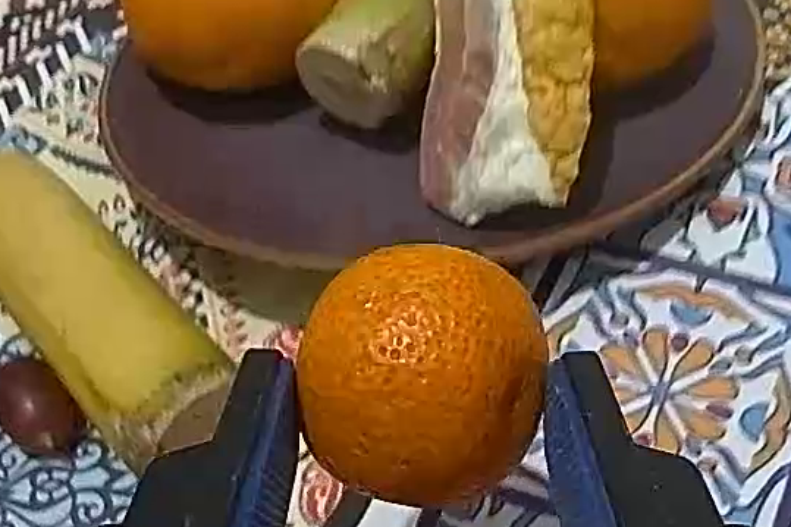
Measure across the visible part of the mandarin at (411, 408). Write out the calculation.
Physical size ~ 3.5 cm
Edge pixels: (393, 502), (444, 245)
Size in the image = sqrt((444 - 393)**2 + (502 - 245)**2) = 262 px
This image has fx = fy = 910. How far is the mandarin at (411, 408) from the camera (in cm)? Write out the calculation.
Depth = focal length * physical size / size in the image = 910 * 3.5 / 262 = 12.2 cm
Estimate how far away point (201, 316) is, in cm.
22.3
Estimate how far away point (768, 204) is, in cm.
20.9
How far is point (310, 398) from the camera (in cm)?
11.7
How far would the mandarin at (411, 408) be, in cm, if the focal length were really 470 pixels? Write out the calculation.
Depth = focal length * physical size / size in the image = 470 * 3.5 / 262 = 6.3 cm
